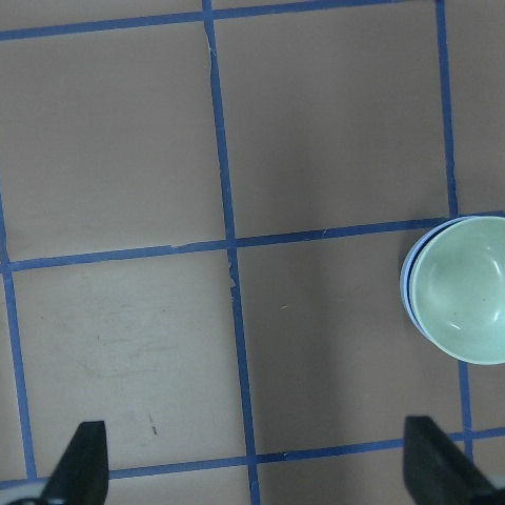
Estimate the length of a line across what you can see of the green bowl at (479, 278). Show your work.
Physical size ≈ 14.6 cm
Opposite edges: (478, 217), (478, 363)
Size in the image = 363 - 217 = 146 px
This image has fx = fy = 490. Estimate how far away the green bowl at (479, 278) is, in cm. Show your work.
Depth = focal length * physical size / size in the image = 490 * 14.6 / 146 = 49.0 cm
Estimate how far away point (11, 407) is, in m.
0.542
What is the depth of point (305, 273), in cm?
53.0
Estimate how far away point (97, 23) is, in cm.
49.5
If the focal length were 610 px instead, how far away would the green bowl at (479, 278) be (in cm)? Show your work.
Depth = focal length * physical size / size in the image = 610 * 14.6 / 146 = 61.0 cm
